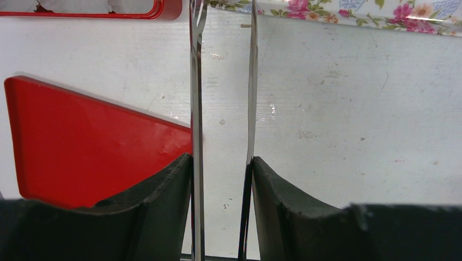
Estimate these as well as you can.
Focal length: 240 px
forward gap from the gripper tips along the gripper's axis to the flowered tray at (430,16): 5.6 in
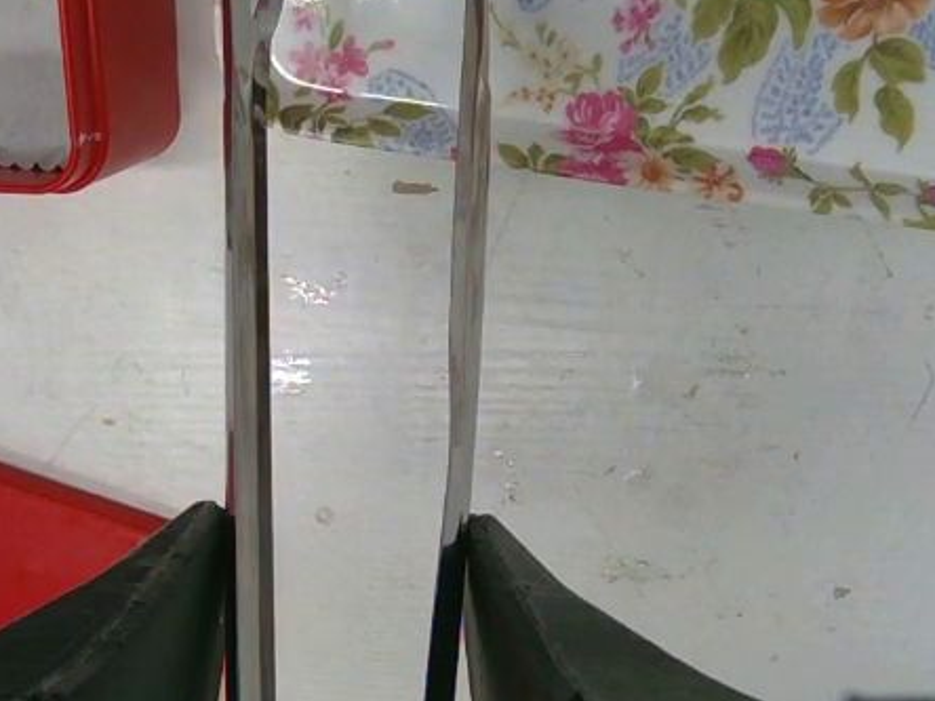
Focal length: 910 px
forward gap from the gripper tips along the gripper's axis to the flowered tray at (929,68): 5.1 in
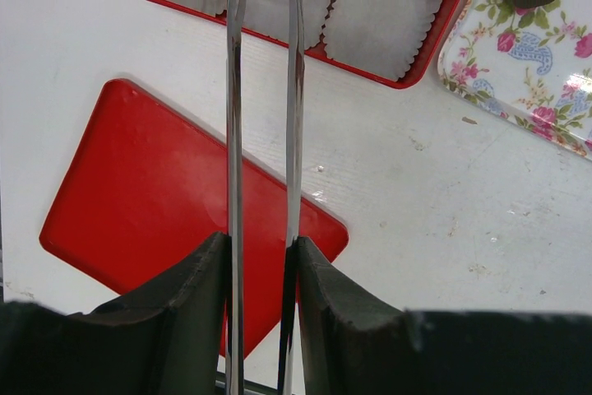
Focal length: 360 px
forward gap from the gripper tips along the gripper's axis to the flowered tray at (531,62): 6.4 in
